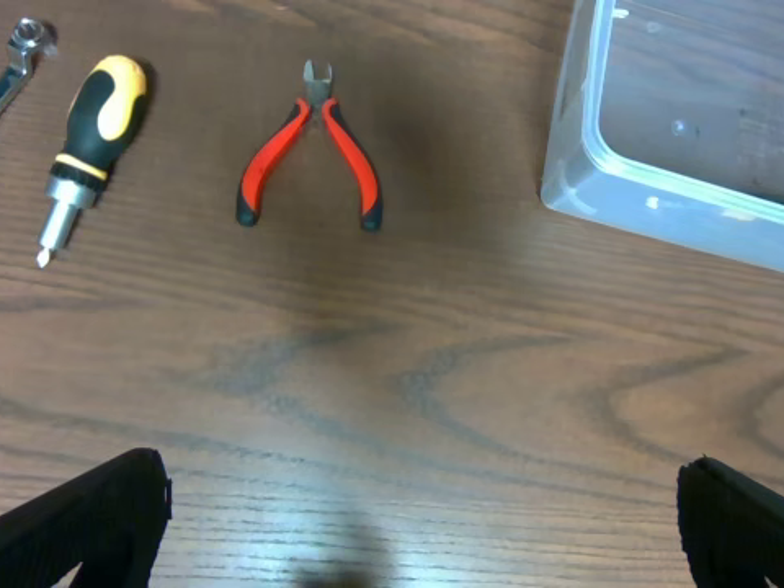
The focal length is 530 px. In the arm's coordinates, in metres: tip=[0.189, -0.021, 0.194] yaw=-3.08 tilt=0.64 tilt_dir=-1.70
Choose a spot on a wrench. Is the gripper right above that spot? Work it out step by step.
Wrench: pixel (33, 40)
Going straight down, the gripper lands at: (372, 417)
Error right in the image ≈ -0.196 m
Error up in the image ≈ 0.206 m
Image right, in the arm's axes = (cos(yaw), sin(yaw)) = (cos(-3.08), sin(-3.08)) = (-0.998, -0.062)
Image up, in the arm's axes = (-sin(yaw), cos(yaw)) = (0.062, -0.998)
Move = error right × image right + error up × image up = -0.196 × (-0.998, -0.062) + 0.206 × (0.062, -0.998) = (0.208, -0.193) m
Goal = tip + move = (0.189, -0.021) + (0.208, -0.193) = (0.397, -0.214) m
Length of the move = √(0.208² + (-0.193)²) = 0.284 m
Lined up (within 0.02 m)? 0.284 ≥ 0.02, so no
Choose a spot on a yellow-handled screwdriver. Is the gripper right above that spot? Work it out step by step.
Yellow-handled screwdriver: pixel (105, 116)
Going straight down, the gripper lands at: (372, 417)
Error right in the image ≈ -0.144 m
Error up in the image ≈ 0.154 m
Image right, in the arm's axes = (cos(yaw), sin(yaw)) = (cos(-3.08), sin(-3.08)) = (-0.998, -0.062)
Image up, in the arm's axes = (-sin(yaw), cos(yaw)) = (0.062, -0.998)
Move = error right × image right + error up × image up = -0.144 × (-0.998, -0.062) + 0.154 × (0.062, -0.998) = (0.153, -0.145) m
Goal = tip + move = (0.189, -0.021) + (0.153, -0.145) = (0.342, -0.166) m
Length of the move = √(0.153² + (-0.145)²) = 0.211 m
Lined up (within 0.02 m)? 0.211 ≥ 0.02, so no
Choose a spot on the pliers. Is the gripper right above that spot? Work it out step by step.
Pliers: pixel (268, 155)
Going straight down, the gripper lands at: (372, 417)
Error right in the image ≈ -0.063 m
Error up in the image ≈ 0.147 m
Image right, in the arm's axes = (cos(yaw), sin(yaw)) = (cos(-3.08), sin(-3.08)) = (-0.998, -0.062)
Image up, in the arm's axes = (-sin(yaw), cos(yaw)) = (0.062, -0.998)
Move = error right × image right + error up × image up = -0.063 × (-0.998, -0.062) + 0.147 × (0.062, -0.998) = (0.072, -0.143) m
Goal = tip + move = (0.189, -0.021) + (0.072, -0.143) = (0.261, -0.164) m
Length of the move = √(0.072² + (-0.143)²) = 0.160 m
Lined up (within 0.02 m)? 0.160 ≥ 0.02, so no
